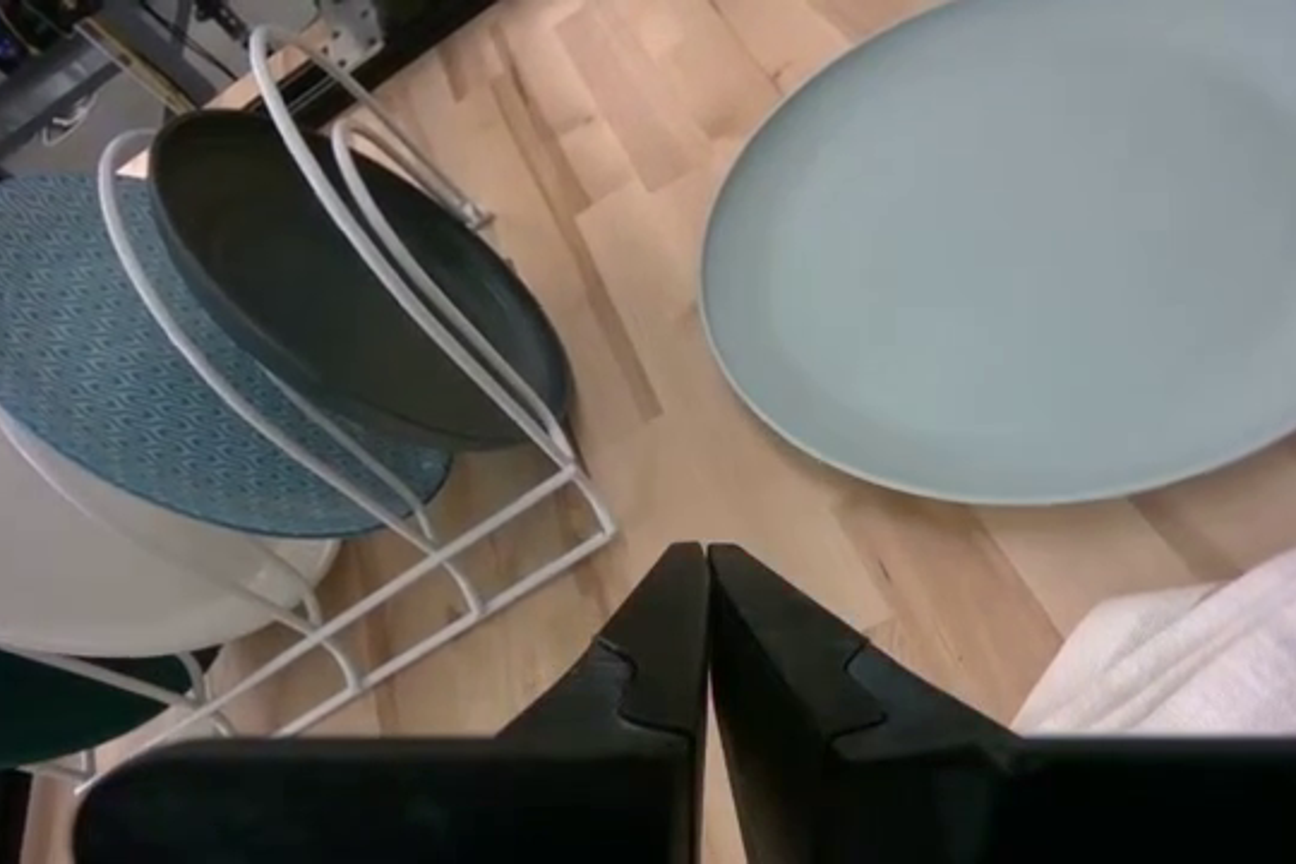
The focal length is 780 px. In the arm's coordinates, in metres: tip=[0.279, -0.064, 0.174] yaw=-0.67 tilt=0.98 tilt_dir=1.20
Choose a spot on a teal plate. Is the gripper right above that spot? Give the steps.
Teal plate: at (90, 361)
Where the gripper would land: (901, 779)
Error right in the picture ≈ -0.247 m
Error up in the picture ≈ 0.138 m
Picture right, in the arm's axes = (cos(yaw), sin(yaw)) = (cos(-0.67), sin(-0.67)) = (0.784, -0.621)
Picture up, in the arm's axes = (-sin(yaw), cos(yaw)) = (0.621, 0.784)
Move = error right × picture right + error up × picture up = -0.247 × (0.784, -0.621) + 0.138 × (0.621, 0.784) = (-0.108, 0.262) m
Goal = tip + move = (0.279, -0.064) + (-0.108, 0.262) = (0.171, 0.198) m
Length of the move = √((-0.108)² + 0.262²) = 0.283 m
Lined up (within 0.02 m)? 0.283 ≥ 0.02, so no
